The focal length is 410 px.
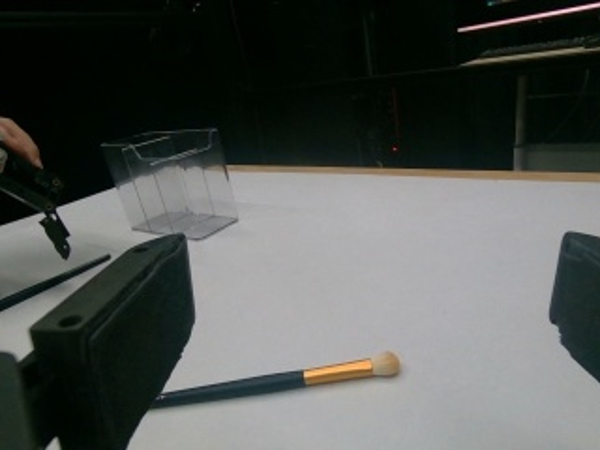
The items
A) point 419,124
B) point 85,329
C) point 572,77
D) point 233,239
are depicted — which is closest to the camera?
point 85,329

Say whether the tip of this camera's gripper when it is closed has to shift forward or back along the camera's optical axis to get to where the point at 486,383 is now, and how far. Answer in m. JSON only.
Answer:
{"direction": "forward", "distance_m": 0.072}

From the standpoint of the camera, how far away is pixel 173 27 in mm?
1510

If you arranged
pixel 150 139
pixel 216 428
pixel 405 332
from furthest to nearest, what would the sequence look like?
pixel 150 139 → pixel 405 332 → pixel 216 428

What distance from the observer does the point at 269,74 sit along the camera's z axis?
1674 millimetres

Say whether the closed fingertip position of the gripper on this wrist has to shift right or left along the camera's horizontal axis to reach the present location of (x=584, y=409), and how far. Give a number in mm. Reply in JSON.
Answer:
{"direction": "right", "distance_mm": 100}

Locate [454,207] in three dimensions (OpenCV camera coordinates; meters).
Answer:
(0.152, -0.018, 0.390)

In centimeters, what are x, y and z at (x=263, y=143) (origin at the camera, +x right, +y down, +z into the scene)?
(-15.3, -35.1, 177.6)

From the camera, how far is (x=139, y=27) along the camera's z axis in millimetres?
1400

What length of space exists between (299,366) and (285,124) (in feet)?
5.22

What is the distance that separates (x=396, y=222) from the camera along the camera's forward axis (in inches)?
14.92

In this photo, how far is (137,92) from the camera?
1401mm

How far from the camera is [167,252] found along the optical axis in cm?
8.8

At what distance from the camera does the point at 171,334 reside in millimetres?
86

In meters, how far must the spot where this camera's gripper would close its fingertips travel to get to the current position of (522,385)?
0.13

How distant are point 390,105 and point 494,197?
184.6 centimetres

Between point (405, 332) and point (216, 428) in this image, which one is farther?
point (405, 332)

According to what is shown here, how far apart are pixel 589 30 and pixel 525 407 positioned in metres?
1.65

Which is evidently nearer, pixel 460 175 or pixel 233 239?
pixel 233 239

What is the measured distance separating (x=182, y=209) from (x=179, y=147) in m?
0.09

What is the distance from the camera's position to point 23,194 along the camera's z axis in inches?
14.24

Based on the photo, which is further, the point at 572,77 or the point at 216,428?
the point at 572,77

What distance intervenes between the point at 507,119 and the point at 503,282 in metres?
1.76

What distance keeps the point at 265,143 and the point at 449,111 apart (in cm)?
85.4

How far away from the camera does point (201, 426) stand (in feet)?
0.64

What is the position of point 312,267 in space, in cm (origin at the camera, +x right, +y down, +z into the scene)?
(1.0, 3.4, 32.6)

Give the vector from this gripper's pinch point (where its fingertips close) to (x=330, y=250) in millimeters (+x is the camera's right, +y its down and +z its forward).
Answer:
(9, 15, 238)
